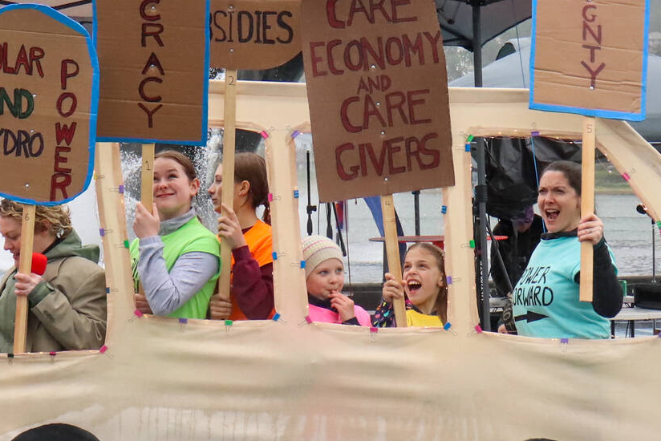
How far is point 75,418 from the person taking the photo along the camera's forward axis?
5.23 m

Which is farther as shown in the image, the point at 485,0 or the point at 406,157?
the point at 485,0

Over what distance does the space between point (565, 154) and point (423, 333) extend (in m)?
5.11

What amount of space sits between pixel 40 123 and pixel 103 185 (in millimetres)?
370

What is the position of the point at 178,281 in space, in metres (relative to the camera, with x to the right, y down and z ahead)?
(-0.56, 0.22, 5.13)

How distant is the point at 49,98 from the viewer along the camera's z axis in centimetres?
501

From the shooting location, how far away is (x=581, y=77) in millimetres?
5220

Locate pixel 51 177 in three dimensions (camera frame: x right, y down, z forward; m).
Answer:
(-1.00, -0.15, 4.99)

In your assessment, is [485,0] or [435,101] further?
[485,0]

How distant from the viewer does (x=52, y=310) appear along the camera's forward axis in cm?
530

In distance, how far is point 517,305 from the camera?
5488 mm

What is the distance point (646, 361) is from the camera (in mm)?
5262

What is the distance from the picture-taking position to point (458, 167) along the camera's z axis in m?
5.26

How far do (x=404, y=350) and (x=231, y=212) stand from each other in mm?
826

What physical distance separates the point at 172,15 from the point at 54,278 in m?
1.13

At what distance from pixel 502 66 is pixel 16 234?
30.3 ft

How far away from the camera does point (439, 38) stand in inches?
203

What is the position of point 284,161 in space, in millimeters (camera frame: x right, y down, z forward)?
(-174, -223, 5263)

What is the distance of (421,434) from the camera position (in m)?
5.24

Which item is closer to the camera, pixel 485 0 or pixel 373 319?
pixel 373 319

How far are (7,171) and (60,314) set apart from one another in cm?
65
